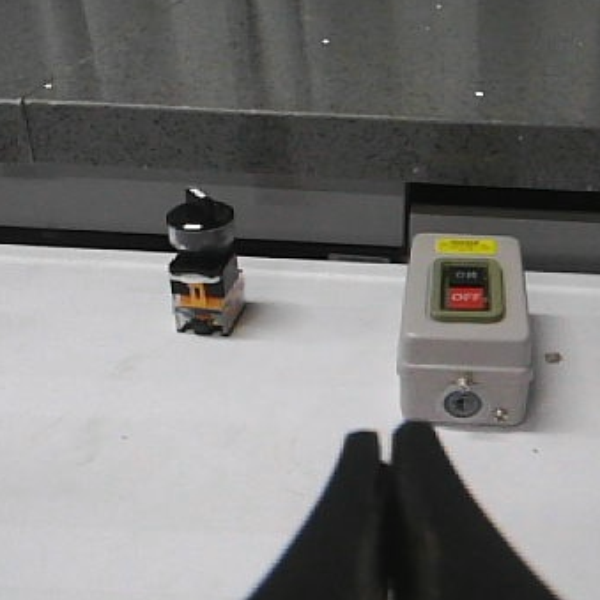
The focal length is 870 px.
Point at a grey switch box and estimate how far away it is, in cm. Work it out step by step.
Position in the image: (464, 363)
Endpoints: (401, 327), (529, 331)
Size in pixels = sqrt((529 - 401)^2 + (331 - 327)^2) = 128 px
True size: about 5.6 cm
Depth = focal length * true size / size in pixels = 870 * 5.6 / 128 = 38.1 cm
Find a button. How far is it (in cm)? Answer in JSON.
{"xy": [468, 298], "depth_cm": 39.8}
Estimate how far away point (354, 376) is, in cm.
43.7
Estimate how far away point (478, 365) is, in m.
0.380
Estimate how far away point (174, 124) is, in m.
0.501
